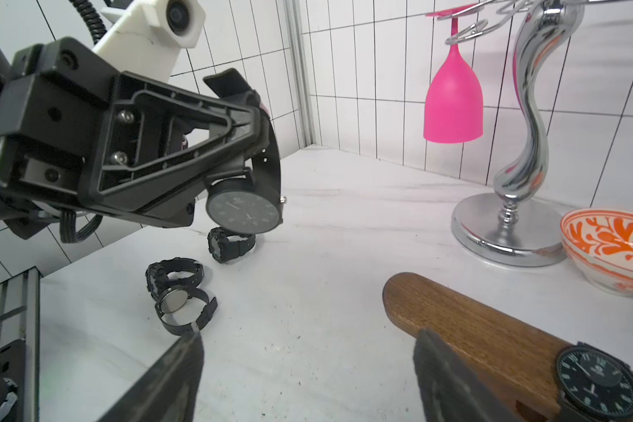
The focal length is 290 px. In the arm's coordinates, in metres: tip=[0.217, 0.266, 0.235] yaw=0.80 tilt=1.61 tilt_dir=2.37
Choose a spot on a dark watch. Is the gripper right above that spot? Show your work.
Dark watch: pixel (243, 209)
Where the gripper would land: below the picture
Offset right in the picture ≈ -0.034 m
Offset up in the picture ≈ 0.071 m
Picture right, in the arm's axes = (cos(yaw), sin(yaw)) = (cos(0.80), sin(0.80)) = (0.697, 0.717)
Picture up, in the arm's axes = (-sin(yaw), cos(yaw)) = (-0.717, 0.697)
Move = offset right × picture right + offset up × picture up = -0.034 × (0.697, 0.717) + 0.071 × (-0.717, 0.697) = (-0.075, 0.025) m
Target = tip + move = (0.217, 0.266) + (-0.075, 0.025) = (0.142, 0.291) m
Length of the move = √((-0.075)² + 0.025²) = 0.079 m
Lined up (within 0.02 m)? 0.079 ≥ 0.02, so no
